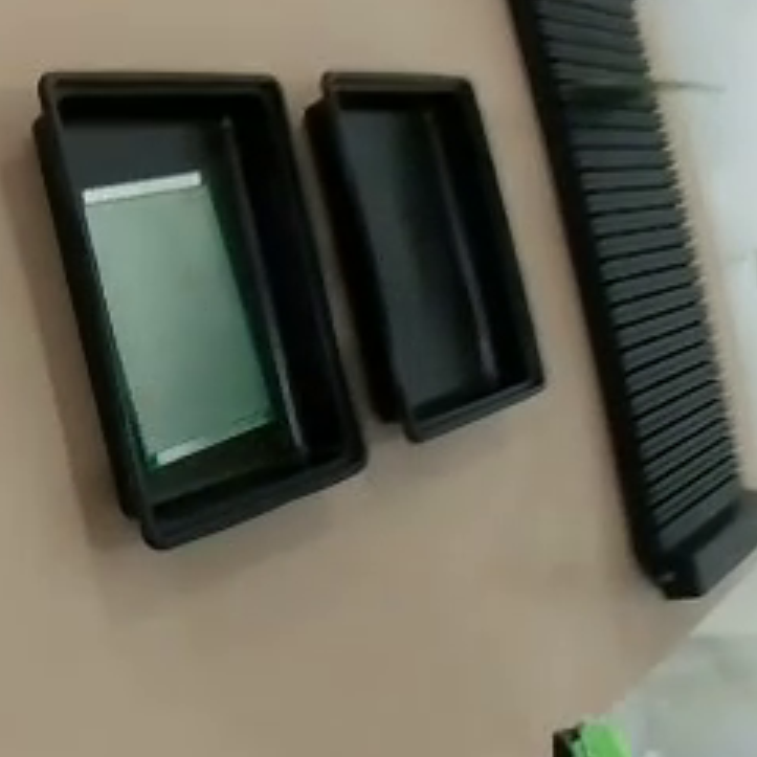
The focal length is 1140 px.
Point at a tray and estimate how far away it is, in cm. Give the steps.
Pixel: (227, 419)
Edges: (149, 77), (251, 517)
Apparent span = √((251 - 149)² + (517 - 77)²) = 452 px
Physical span ≈ 18.5 cm
Depth = focal length · physical span / apparent span = 1140 · 18.5 / 452 = 46.7 cm
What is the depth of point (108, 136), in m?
0.460
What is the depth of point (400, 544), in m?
0.571
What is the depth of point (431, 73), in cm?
64.7
